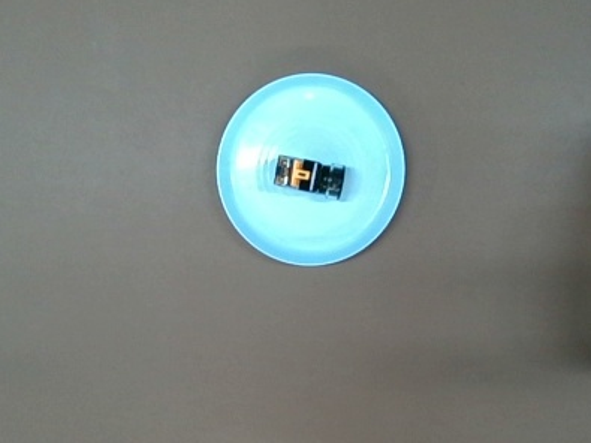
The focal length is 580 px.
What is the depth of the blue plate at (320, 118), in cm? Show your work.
Actual span ~ 18.5 cm
Edges: (243, 236), (378, 102)
Span in pixels = sqrt((378 - 243)**2 + (236 - 102)**2) = 190 px
Depth = focal length * actual span / span in pixels = 580 * 18.5 / 190 = 56.5 cm
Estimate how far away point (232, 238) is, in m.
0.60
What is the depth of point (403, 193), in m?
0.58
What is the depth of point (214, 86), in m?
0.58
